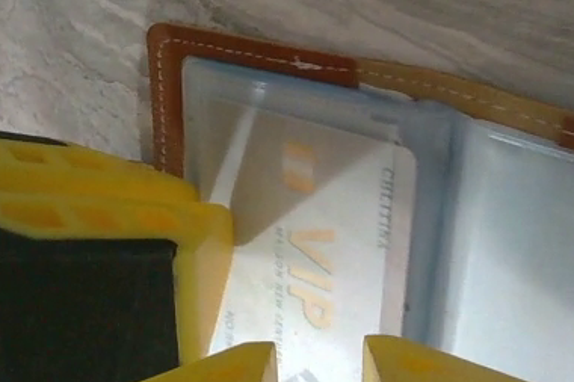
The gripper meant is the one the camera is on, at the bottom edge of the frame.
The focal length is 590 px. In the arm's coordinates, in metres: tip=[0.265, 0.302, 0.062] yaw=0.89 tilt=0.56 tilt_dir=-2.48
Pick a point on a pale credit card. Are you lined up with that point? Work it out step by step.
Pale credit card: pixel (317, 195)
Going straight down, the gripper lands at: (402, 273)
Gap right in the image ≈ -0.021 m
Gap up in the image ≈ 0.013 m
Image right, in the arm's axes = (cos(yaw), sin(yaw)) = (cos(0.89), sin(0.89)) = (0.629, 0.777)
Image up, in the arm's axes = (-sin(yaw), cos(yaw)) = (-0.777, 0.629)
Move = gap right × image right + gap up × image up = -0.021 × (0.629, 0.777) + 0.013 × (-0.777, 0.629) = (-0.023, -0.008) m
Target = tip + move = (0.265, 0.302) + (-0.023, -0.008) = (0.242, 0.294) m
Length of the move = √((-0.023)² + (-0.008)²) = 0.024 m
Lined up (within 0.02 m)? 0.024 ≥ 0.02, so no
